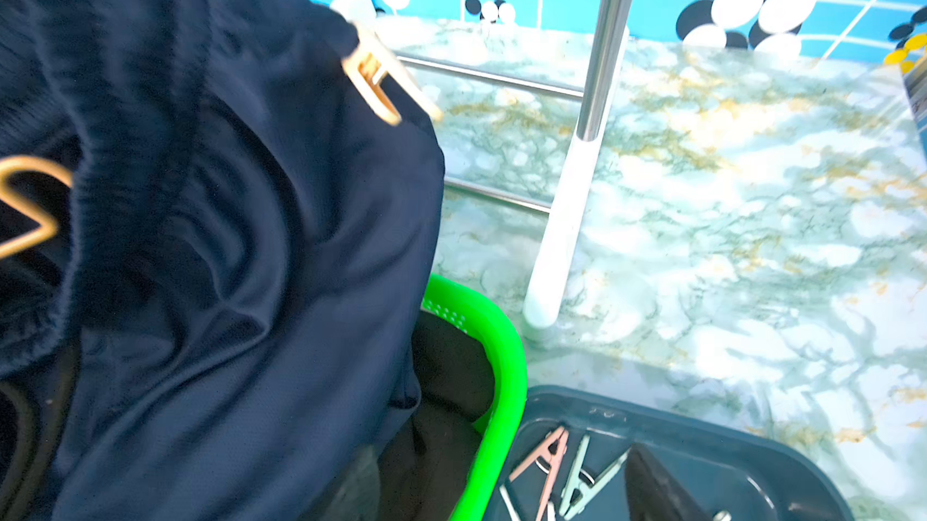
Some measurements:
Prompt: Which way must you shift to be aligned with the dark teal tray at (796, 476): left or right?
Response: The dark teal tray at (796, 476)? right.

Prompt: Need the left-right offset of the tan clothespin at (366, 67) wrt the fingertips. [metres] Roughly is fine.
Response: 0.06 metres to the left.

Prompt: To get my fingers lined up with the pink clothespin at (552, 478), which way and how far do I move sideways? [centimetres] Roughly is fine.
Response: Best guess: 5 centimetres to the right.

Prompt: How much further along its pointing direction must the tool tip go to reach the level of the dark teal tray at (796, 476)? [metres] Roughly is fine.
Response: I'd say 0.11 metres.

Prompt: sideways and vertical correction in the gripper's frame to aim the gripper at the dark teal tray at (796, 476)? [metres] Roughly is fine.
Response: You'd move 0.22 metres to the right and 0.17 metres down.

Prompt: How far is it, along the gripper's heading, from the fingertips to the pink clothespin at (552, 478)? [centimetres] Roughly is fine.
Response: 13 centimetres along the approach axis.

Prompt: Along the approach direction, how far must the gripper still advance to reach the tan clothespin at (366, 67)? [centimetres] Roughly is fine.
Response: 13 centimetres forward.

